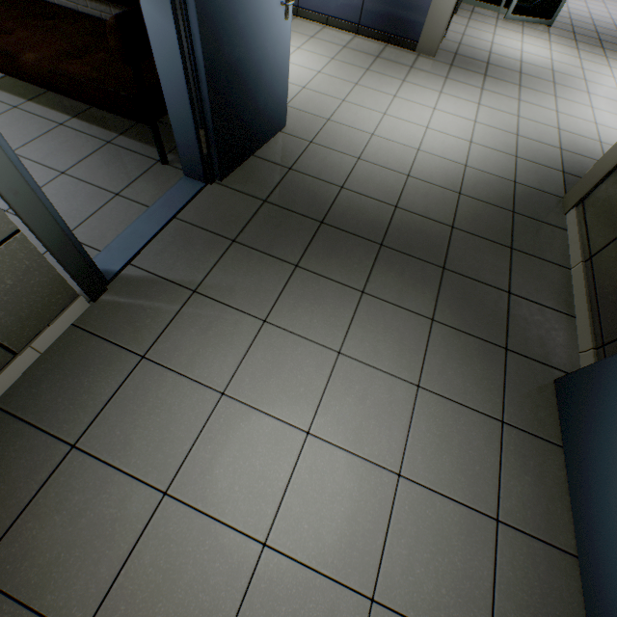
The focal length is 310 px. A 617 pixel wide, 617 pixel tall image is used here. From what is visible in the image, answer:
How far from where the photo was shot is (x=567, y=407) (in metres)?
1.74

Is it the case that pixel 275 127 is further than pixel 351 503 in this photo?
Yes

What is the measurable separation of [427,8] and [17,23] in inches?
185

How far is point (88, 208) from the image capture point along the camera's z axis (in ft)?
7.39

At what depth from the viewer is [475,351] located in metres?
1.99

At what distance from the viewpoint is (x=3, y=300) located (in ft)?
4.58

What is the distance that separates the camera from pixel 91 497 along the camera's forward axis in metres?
1.37

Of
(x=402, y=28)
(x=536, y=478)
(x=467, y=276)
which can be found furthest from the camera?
(x=402, y=28)

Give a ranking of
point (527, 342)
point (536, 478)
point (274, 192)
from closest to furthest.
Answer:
point (536, 478)
point (527, 342)
point (274, 192)

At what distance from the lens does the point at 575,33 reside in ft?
20.0

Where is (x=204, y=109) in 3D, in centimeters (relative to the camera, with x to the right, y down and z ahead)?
(-70, -134, 208)

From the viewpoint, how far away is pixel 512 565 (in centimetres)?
141

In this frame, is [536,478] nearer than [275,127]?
Yes

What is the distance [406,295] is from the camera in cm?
216

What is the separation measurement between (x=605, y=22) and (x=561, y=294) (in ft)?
29.5

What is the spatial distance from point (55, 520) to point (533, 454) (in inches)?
92.0

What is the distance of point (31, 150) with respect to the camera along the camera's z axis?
2512mm

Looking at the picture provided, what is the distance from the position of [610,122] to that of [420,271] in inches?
166

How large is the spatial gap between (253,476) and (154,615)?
1.90 feet

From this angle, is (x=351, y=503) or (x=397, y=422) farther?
(x=397, y=422)

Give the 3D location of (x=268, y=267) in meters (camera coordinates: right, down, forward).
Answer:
(-0.28, -0.29, 2.16)

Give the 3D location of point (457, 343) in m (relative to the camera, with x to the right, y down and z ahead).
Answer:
(0.97, 0.23, 2.00)

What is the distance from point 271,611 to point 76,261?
1.86 m
